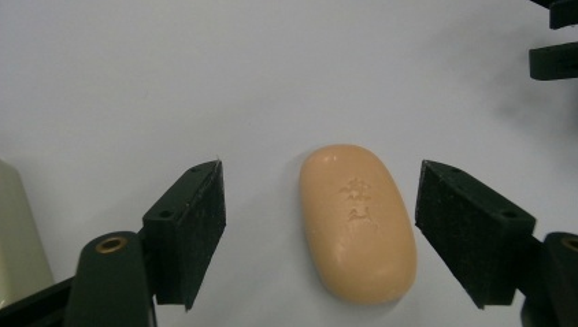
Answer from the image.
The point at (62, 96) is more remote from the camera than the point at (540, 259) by 0.145 m.
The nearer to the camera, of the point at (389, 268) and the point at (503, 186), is the point at (389, 268).
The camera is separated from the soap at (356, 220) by 0.148 m.
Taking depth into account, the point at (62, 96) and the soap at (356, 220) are 0.218 m apart.
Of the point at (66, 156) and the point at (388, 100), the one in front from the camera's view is the point at (66, 156).
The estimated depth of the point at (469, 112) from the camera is 0.233 m.
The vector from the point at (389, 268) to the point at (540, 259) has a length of 0.083 m.
